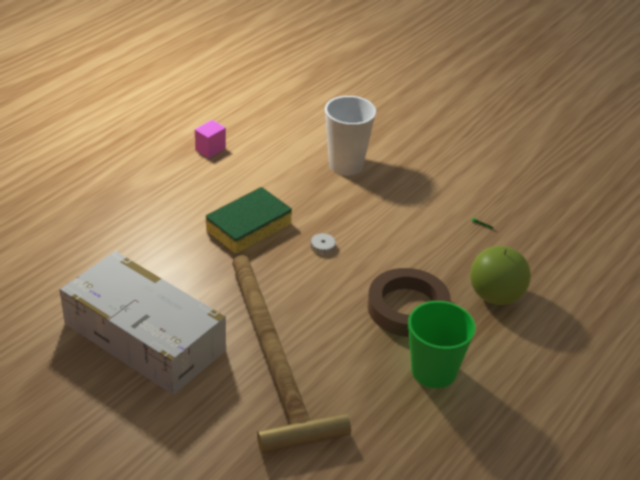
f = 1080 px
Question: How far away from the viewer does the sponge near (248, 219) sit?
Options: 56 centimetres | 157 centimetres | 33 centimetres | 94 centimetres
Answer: 157 centimetres

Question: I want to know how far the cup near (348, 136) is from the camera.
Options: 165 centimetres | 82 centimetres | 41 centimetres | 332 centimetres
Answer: 165 centimetres

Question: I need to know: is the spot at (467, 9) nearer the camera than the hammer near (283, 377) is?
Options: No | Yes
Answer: No

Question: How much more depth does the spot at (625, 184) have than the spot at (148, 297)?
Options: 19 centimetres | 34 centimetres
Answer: 34 centimetres

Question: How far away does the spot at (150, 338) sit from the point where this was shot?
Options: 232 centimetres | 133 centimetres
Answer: 133 centimetres

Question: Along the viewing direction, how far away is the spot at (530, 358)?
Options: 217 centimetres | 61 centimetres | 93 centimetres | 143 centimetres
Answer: 143 centimetres

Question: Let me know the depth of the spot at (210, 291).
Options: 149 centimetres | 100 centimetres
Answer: 149 centimetres

